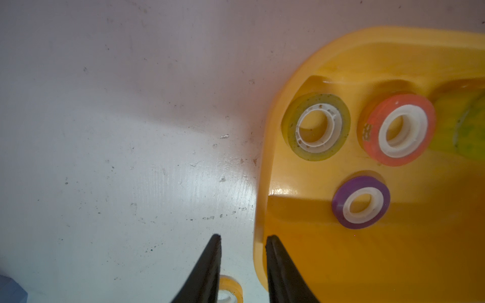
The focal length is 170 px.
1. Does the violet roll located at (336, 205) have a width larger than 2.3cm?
Yes.
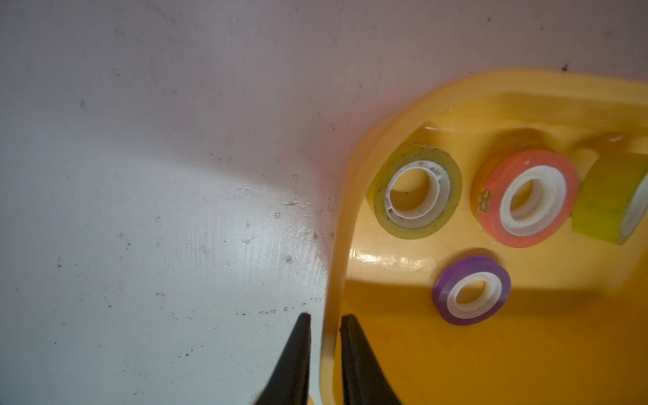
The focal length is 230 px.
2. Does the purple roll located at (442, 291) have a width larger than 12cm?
No.
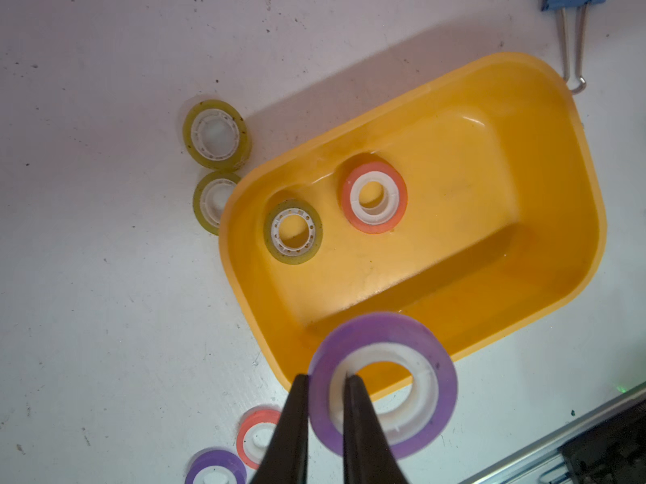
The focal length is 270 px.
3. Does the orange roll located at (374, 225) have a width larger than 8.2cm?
No.
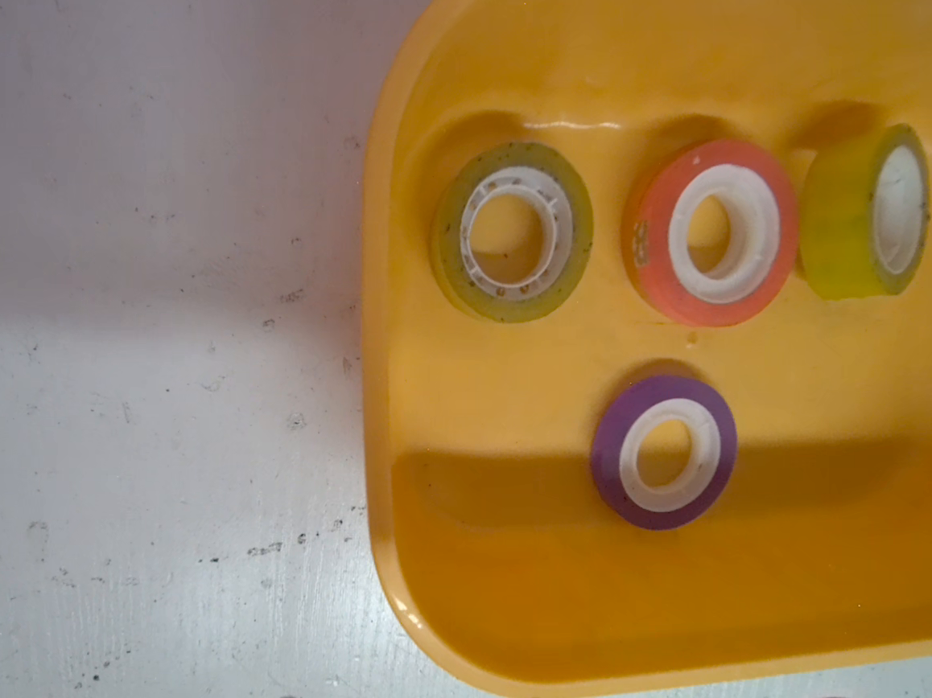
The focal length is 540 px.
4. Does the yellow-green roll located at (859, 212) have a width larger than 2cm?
Yes.
